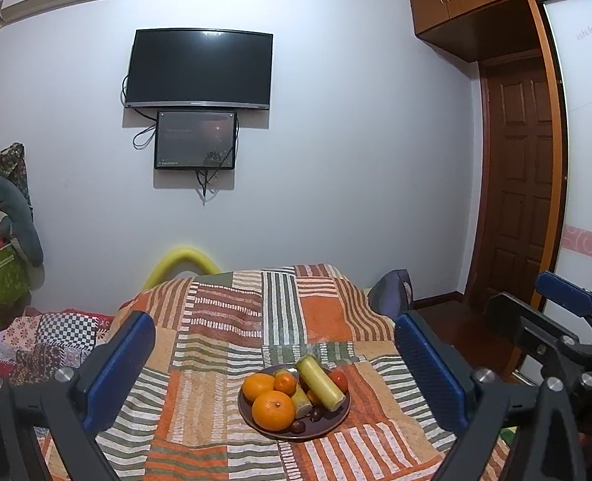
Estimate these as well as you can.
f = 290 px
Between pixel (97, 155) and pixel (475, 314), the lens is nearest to pixel (97, 155).
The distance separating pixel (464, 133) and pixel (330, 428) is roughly 7.2 ft.
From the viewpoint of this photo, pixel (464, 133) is 6.0 ft away.
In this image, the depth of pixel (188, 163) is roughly 4.1 ft.
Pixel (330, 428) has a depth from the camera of 1.2 ft.
